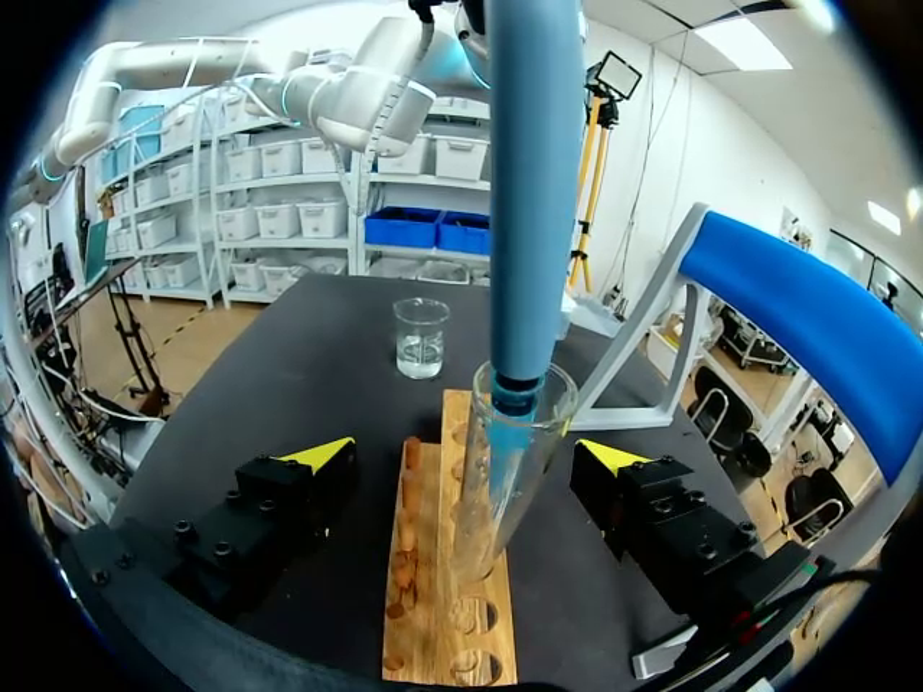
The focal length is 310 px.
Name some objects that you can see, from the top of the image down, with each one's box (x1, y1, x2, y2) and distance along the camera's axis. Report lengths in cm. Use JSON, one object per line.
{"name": "yellow tripod", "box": [568, 94, 617, 293], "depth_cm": 128.2}
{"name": "white storage bin", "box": [378, 134, 431, 174], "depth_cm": 140.8}
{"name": "white storage bin", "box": [433, 136, 489, 180], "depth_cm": 138.7}
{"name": "white storage bin", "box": [300, 137, 336, 174], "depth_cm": 141.7}
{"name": "white storage bin", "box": [261, 141, 301, 177], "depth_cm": 139.4}
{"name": "white storage bin", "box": [226, 147, 262, 183], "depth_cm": 136.8}
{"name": "white storage bin", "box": [297, 199, 346, 238], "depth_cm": 160.9}
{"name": "white storage bin", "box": [257, 203, 299, 239], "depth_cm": 157.5}
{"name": "white storage bin", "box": [218, 206, 258, 242], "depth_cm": 151.9}
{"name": "blue plastic bin", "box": [365, 208, 443, 248], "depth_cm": 158.7}
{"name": "blue plastic bin", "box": [437, 212, 490, 255], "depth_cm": 160.3}
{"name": "white storage bin", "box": [231, 258, 265, 293], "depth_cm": 176.1}
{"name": "clear glass beaker", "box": [394, 297, 450, 379], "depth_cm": 32.9}

